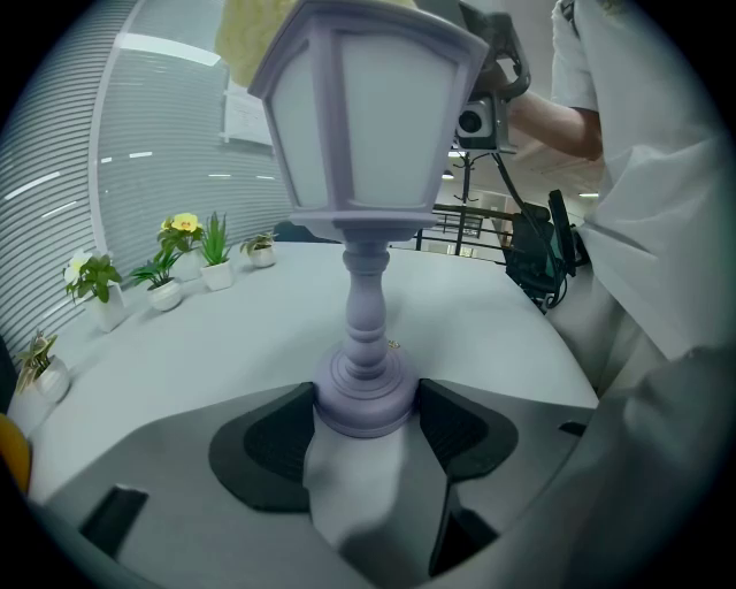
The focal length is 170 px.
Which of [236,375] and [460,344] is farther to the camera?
[460,344]

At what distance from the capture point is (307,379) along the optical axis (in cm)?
12.0

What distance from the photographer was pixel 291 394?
0.071 metres

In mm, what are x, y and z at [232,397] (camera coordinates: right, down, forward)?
(-101, 77, 99)

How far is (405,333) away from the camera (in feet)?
0.559

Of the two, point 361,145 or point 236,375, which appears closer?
point 361,145

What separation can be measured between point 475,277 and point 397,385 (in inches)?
12.28

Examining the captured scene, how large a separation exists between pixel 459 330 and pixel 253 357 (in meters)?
0.206

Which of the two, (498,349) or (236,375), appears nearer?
(236,375)

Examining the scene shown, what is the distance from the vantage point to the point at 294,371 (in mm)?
127

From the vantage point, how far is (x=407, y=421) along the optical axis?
0.281 ft

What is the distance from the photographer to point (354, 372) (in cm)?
8.0

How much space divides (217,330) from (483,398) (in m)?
0.246

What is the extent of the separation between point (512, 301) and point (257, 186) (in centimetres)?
112.3

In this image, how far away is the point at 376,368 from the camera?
8.1 centimetres

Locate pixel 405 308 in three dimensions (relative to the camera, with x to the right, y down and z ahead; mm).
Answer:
(46, 16, 211)

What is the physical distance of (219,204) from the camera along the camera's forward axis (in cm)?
57.6

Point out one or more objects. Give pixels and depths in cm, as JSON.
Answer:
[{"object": "pale lilac lantern-shaped lamp", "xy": [366, 173], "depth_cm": 4.3}]
